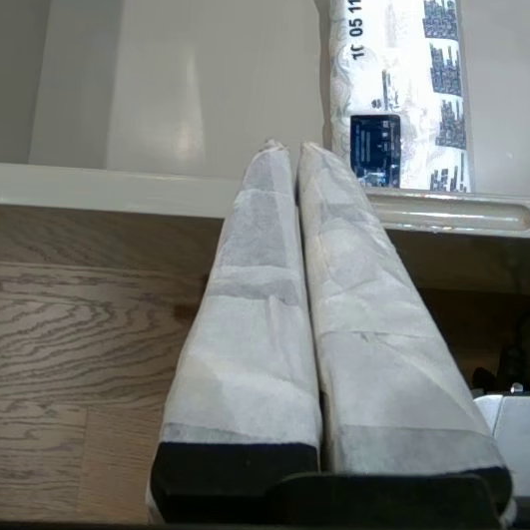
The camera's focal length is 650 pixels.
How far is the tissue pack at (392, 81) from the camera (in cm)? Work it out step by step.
True size ≈ 10.2 cm
Edges: (330, 86), (465, 77)
Size in pixels = √((465 − 330)² + (86 − 77)²) = 135 px
Depth = focal length × true size / size in pixels = 650 × 10.2 / 135 = 49.1 cm
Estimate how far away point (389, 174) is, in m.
0.47
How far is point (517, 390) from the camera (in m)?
0.63
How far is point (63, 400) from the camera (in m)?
0.84
